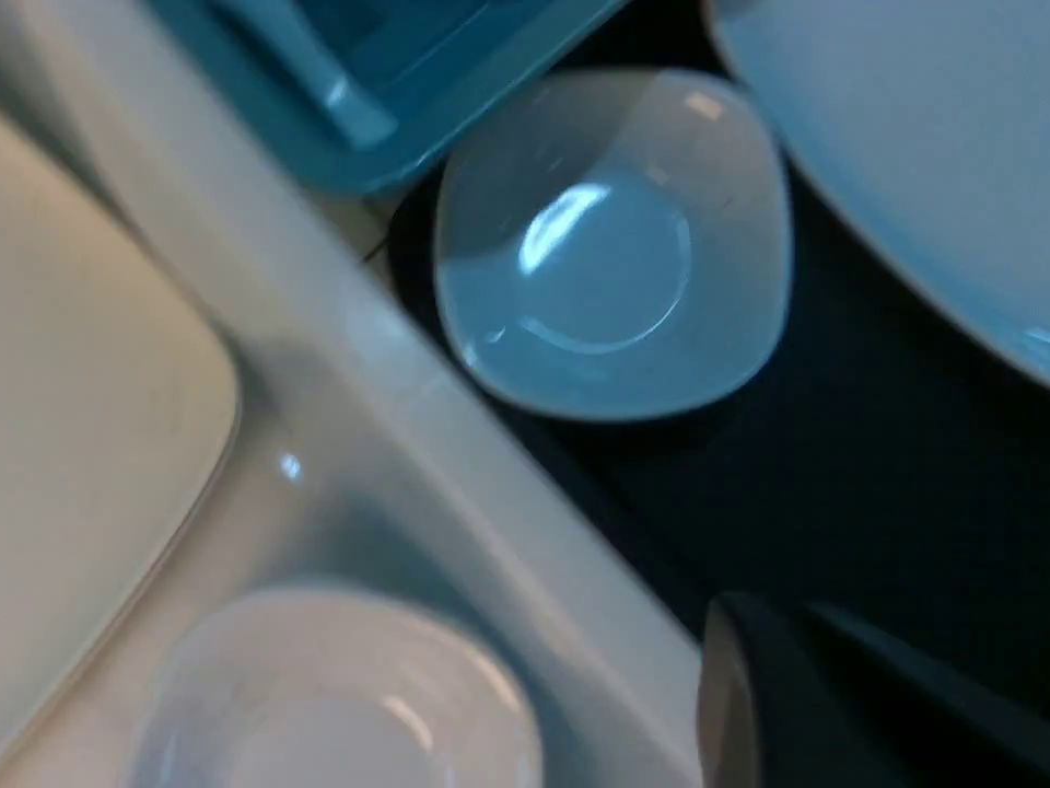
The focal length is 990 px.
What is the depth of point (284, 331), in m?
0.25
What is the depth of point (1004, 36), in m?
0.39
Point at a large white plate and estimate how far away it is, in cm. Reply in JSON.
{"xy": [936, 100], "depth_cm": 38.8}
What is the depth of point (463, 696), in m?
0.30
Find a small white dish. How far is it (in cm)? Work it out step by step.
Pixel: (328, 693)
Opposite edges: (161, 687), (518, 687)
Apparent size = 518 - 161 = 357 px
True size: about 10.6 cm
Depth = focal length * true size / apparent size = 990 * 10.6 / 357 = 29.4 cm
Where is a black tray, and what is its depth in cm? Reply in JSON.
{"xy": [883, 488], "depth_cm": 36.3}
